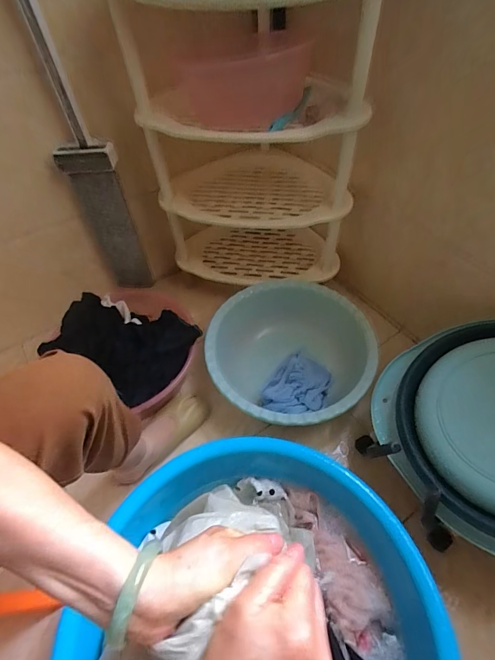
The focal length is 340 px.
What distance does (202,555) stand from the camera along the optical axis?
27.6cm

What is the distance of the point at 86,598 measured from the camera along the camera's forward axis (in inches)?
10.27

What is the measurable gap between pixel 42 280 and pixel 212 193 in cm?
49.6

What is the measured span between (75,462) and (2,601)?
1.248 ft

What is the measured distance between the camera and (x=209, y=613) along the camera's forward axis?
0.259m

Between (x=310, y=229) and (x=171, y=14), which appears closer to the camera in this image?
(x=171, y=14)

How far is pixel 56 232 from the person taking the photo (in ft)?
2.695

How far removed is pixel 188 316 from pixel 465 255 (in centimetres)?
63.6

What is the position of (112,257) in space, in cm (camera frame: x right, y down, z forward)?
(-36.5, -19.7, 91.8)

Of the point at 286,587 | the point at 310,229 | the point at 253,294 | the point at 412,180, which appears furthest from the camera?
the point at 310,229

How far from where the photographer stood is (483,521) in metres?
0.502

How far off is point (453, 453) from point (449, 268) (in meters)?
0.418

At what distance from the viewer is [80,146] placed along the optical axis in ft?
2.295

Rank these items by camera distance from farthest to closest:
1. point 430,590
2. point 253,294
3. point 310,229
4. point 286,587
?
point 310,229 → point 253,294 → point 430,590 → point 286,587

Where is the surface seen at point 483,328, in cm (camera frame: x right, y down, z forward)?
(42.0, -0.4, 60.9)

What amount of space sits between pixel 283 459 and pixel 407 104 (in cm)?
70.2

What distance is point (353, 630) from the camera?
1.689 feet

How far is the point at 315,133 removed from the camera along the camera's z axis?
640 mm

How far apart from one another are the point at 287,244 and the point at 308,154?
0.256 metres

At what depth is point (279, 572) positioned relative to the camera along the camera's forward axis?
268mm

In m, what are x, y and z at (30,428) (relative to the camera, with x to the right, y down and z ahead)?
(-0.204, 0.092, 0.328)

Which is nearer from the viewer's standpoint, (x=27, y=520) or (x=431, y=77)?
(x=27, y=520)

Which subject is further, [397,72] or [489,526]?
[397,72]
